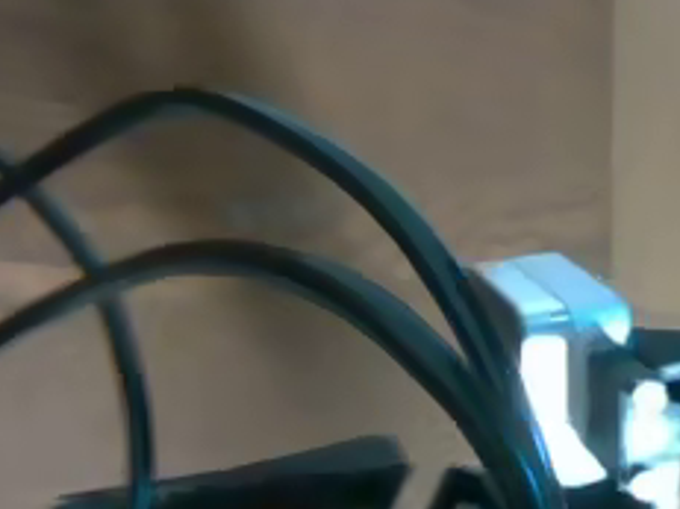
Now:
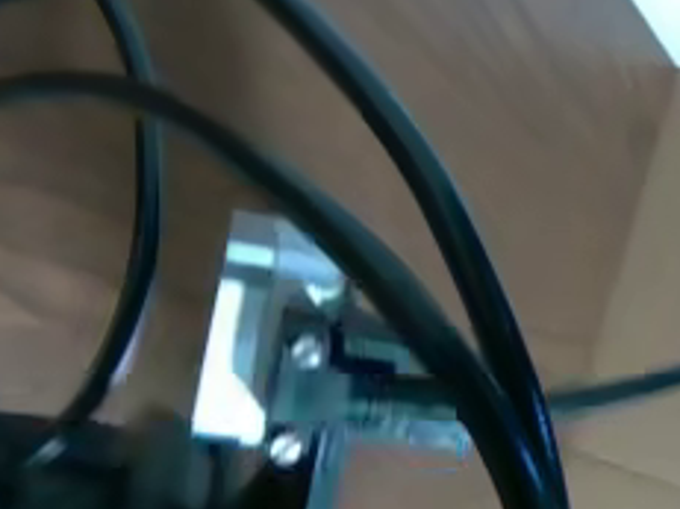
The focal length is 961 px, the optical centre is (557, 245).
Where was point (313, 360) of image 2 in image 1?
moved
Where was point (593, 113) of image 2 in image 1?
out of view
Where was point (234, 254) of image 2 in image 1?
moved
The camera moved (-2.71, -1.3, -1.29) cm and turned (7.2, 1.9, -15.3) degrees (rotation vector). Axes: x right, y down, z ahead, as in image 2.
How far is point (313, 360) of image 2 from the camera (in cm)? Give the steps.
Match in image 1: it moved, so can't triangulate
Depth by eye: about 17.7 cm
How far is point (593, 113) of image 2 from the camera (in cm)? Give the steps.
Match in image 1: out of view, so can't triangulate
Depth by eye: about 82.4 cm
